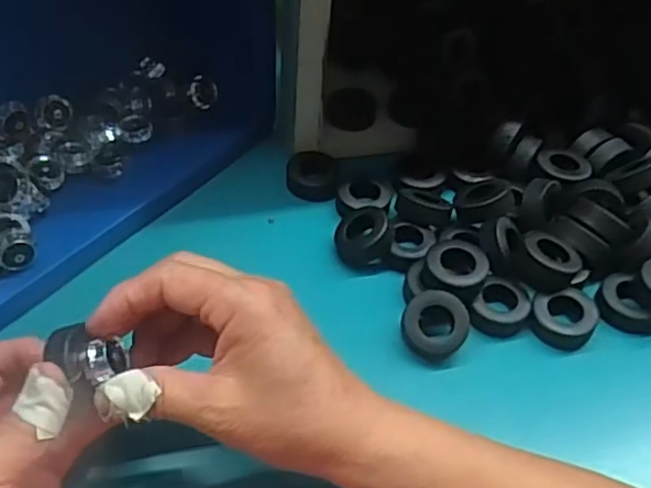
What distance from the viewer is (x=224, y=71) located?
1.760 feet

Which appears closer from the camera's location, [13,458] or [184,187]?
[13,458]

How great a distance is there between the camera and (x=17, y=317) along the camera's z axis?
1.288ft

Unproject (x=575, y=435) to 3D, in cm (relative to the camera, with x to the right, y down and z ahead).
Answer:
(14.3, 11.0, 39.6)

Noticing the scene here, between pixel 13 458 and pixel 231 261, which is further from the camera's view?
pixel 231 261

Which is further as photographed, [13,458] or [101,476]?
[101,476]

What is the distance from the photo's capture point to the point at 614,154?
1.657 feet

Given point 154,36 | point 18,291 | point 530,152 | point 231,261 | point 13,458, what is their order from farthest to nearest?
point 154,36 > point 530,152 > point 231,261 > point 18,291 > point 13,458

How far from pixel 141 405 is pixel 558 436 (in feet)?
0.80

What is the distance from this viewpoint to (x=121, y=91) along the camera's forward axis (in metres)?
0.51

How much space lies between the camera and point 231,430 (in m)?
0.28

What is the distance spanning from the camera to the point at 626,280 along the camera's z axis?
0.45m

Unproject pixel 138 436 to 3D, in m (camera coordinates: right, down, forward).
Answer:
(-0.099, 0.102, 0.351)

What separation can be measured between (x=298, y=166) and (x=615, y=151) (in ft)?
0.76

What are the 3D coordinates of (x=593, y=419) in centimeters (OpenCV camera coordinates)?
(15.5, 10.2, 40.2)

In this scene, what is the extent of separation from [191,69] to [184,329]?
0.28 m

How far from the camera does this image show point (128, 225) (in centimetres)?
43.7

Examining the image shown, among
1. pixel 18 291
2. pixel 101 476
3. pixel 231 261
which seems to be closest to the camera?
pixel 101 476

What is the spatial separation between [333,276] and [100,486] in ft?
0.63

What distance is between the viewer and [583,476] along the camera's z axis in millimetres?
297

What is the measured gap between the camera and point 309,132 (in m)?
0.49

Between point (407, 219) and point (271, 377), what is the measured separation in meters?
0.22

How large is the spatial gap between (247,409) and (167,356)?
65 millimetres
